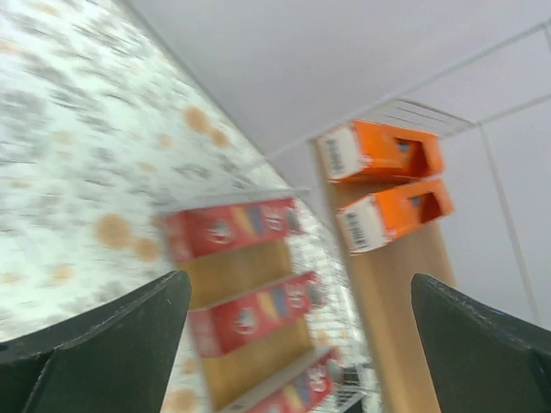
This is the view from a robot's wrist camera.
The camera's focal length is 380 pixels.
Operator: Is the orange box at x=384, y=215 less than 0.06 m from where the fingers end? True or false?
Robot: False
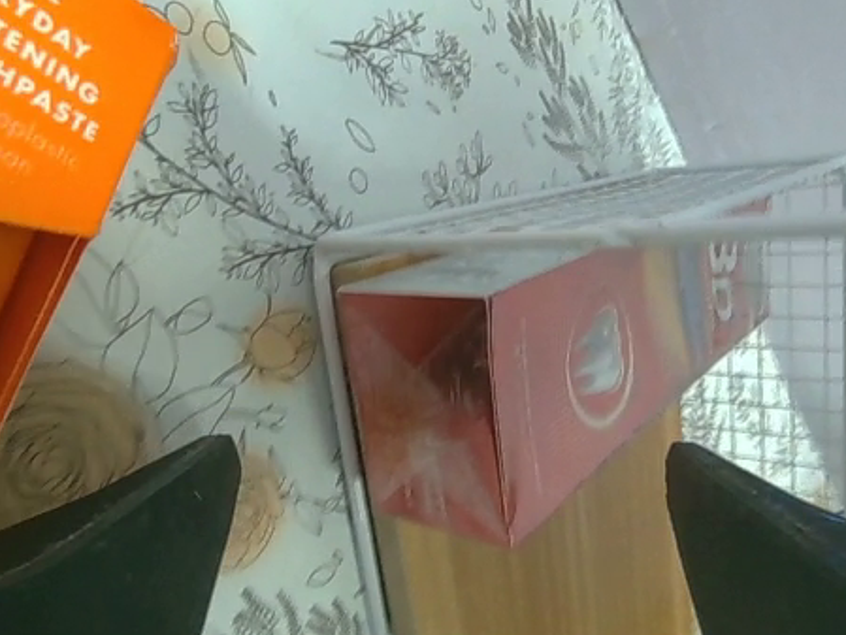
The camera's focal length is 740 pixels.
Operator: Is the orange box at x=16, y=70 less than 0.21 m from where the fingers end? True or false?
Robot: True
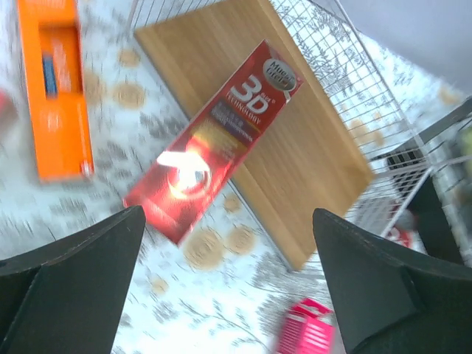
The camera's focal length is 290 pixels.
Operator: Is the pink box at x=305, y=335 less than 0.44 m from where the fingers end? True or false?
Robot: True
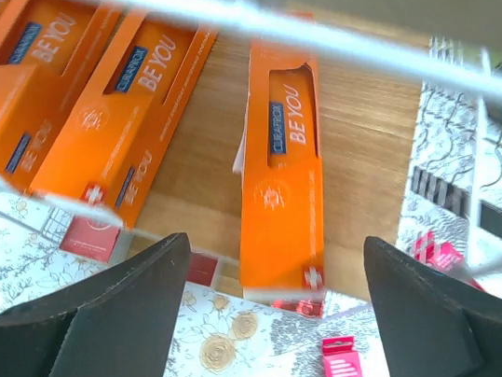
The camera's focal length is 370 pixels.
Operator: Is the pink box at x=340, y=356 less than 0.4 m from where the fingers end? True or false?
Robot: True
